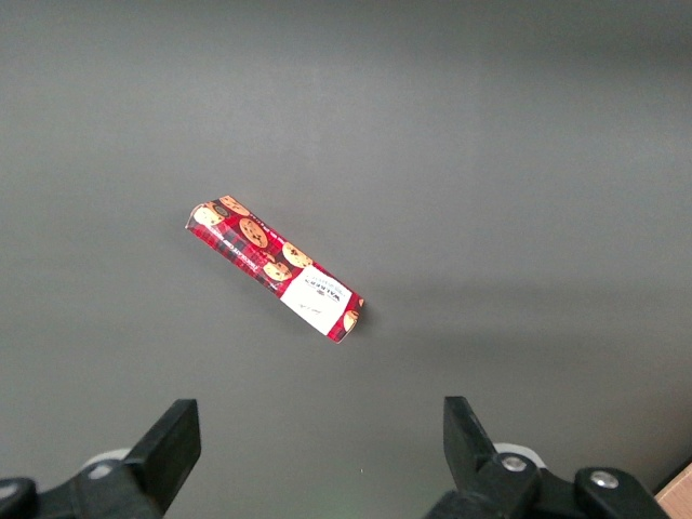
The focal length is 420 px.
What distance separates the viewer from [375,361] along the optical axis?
60.4cm

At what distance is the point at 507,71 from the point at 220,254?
435 mm

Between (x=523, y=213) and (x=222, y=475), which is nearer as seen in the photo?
(x=523, y=213)

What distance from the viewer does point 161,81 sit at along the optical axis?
0.52m

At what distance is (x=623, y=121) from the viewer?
53.3 centimetres

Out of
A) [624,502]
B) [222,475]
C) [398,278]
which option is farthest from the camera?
[222,475]

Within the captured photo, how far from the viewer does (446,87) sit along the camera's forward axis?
0.52m

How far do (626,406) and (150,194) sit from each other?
0.74 metres

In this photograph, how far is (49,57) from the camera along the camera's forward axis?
514 mm

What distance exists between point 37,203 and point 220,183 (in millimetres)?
245

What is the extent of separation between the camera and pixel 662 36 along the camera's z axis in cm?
51.1

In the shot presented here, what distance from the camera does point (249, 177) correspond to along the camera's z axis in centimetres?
54.6

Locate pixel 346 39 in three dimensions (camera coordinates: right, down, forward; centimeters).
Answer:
(-0.3, -27.6, 51.1)

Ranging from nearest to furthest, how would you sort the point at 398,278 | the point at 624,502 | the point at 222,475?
1. the point at 624,502
2. the point at 398,278
3. the point at 222,475

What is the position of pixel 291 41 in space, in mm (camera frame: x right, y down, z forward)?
(-71, -274, 512)

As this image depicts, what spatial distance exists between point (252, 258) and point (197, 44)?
0.27 meters

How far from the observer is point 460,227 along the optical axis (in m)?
0.56

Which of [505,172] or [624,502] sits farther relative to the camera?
[505,172]

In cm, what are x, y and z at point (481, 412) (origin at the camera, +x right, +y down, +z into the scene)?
(20.8, 23.1, 65.6)

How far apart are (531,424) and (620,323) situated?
195 mm

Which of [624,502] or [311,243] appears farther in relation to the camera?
[311,243]

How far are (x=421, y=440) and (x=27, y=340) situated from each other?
0.59 m

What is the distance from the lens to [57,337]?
588 millimetres
